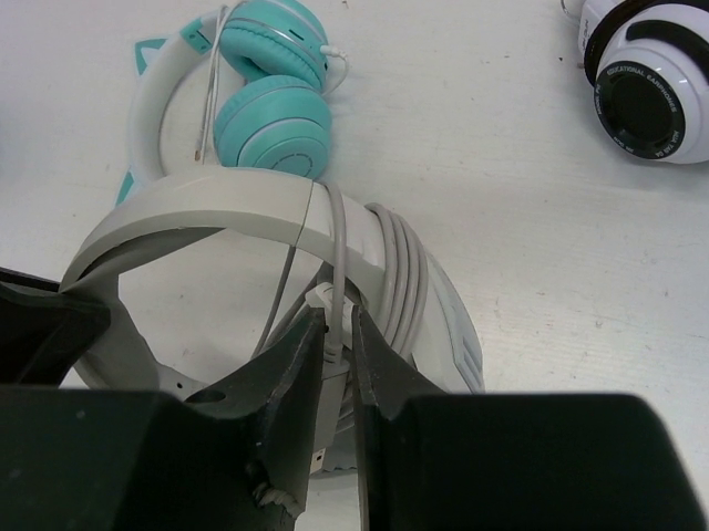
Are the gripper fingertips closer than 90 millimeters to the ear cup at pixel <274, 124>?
No.
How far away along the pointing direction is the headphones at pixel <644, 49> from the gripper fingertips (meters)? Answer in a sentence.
Looking down the gripper's axis, the fingertips are behind the headphones at pixel <644, 49> by 0.169 meters.
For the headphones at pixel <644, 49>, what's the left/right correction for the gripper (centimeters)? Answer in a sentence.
The side-to-side move that centers the gripper on the headphones at pixel <644, 49> is 16.8 centimeters to the right.
